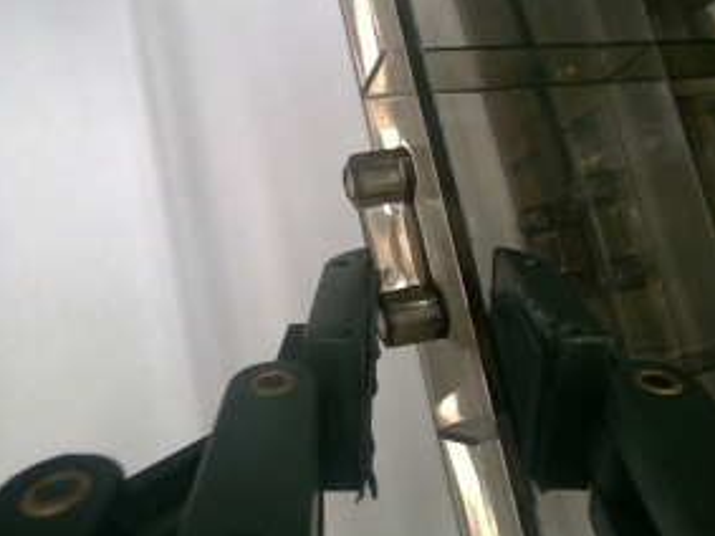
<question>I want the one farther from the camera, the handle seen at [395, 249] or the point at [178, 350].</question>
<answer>The point at [178, 350].</answer>
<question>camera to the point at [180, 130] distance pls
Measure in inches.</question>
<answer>Around 7.2 inches.</answer>
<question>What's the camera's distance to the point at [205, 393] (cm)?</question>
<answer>Around 17.1 centimeters.</answer>
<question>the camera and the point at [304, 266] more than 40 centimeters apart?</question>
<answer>No.</answer>
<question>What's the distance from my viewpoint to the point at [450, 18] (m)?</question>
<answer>Around 0.215 meters.</answer>
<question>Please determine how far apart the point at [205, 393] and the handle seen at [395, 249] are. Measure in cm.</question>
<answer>Around 9.5 centimeters.</answer>
